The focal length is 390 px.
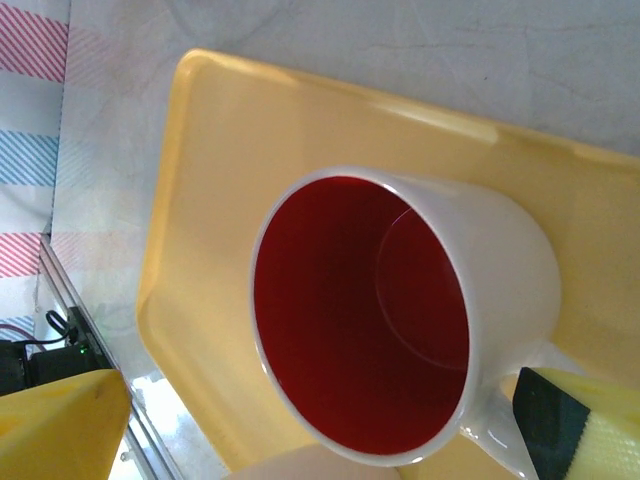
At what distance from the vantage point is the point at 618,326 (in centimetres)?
13.2

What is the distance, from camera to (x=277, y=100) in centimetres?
24.8

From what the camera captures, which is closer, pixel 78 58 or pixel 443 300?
pixel 443 300

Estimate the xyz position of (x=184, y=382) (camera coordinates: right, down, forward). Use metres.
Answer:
(-0.114, 0.123, 0.341)

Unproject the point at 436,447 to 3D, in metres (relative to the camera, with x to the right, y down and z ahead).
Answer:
(0.029, 0.049, 0.092)

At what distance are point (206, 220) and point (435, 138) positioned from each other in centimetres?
19.7

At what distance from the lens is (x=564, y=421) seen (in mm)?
76

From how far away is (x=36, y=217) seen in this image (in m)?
0.680

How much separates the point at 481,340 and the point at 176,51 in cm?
35.4

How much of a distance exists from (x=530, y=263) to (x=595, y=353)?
0.169 ft

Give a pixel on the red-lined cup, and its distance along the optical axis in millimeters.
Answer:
[350,310], 169 millimeters

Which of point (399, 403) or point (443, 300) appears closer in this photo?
point (399, 403)

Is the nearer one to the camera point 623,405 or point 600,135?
point 623,405

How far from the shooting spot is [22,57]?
1.891ft

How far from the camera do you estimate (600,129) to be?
136 mm

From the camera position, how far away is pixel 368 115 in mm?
200

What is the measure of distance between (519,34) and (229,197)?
0.203m

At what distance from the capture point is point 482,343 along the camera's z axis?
0.084 metres
